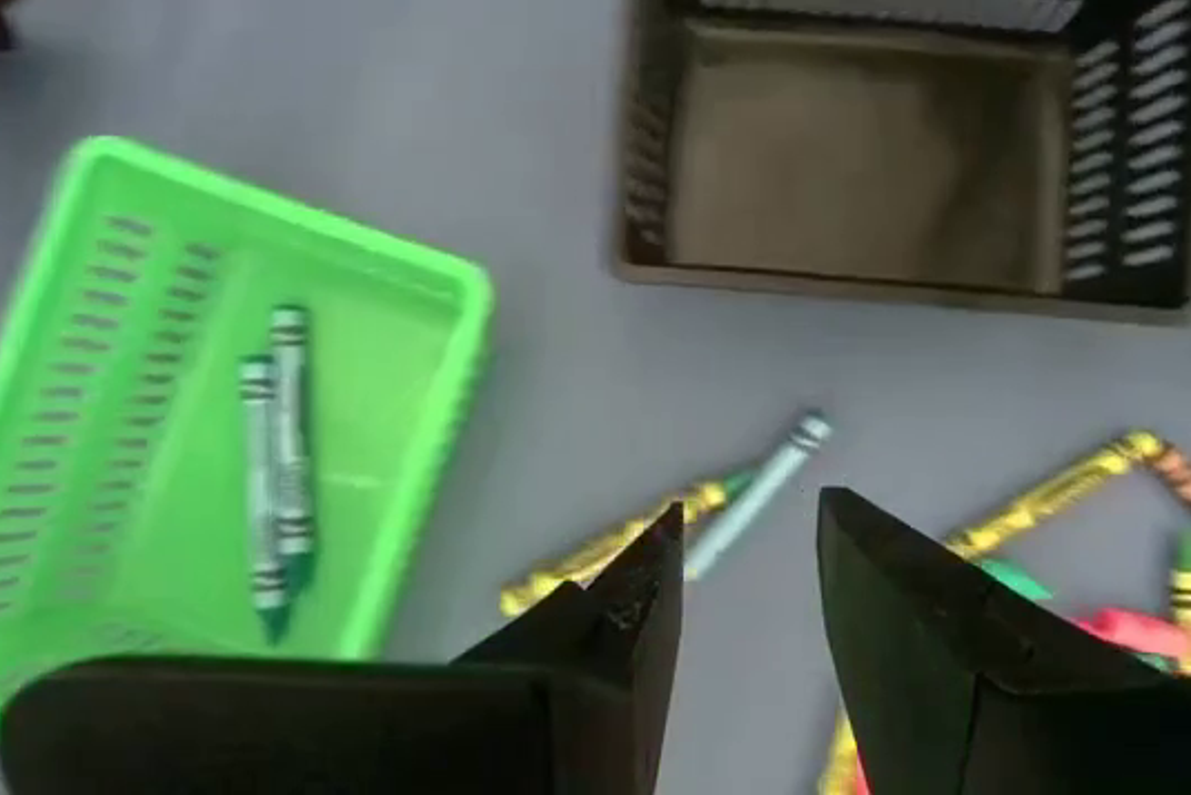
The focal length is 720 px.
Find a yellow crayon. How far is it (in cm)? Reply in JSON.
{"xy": [709, 495], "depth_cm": 23.1}
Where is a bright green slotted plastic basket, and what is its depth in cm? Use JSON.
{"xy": [99, 542], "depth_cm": 22.7}
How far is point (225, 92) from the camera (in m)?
0.243
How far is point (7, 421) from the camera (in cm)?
18.8
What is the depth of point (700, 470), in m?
0.238
